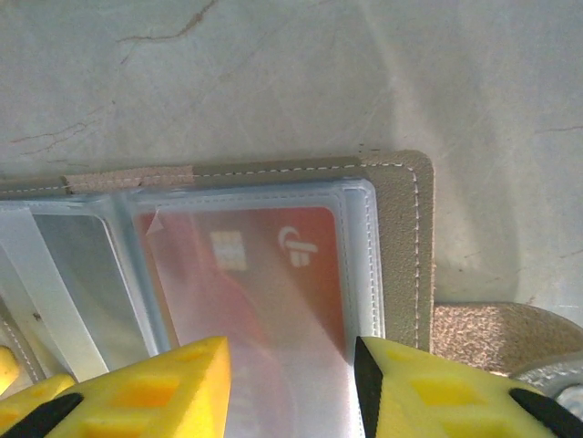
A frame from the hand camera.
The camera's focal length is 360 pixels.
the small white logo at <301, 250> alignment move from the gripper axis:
0.2 centimetres right and 2.6 centimetres up
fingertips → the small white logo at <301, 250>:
2.8 centimetres
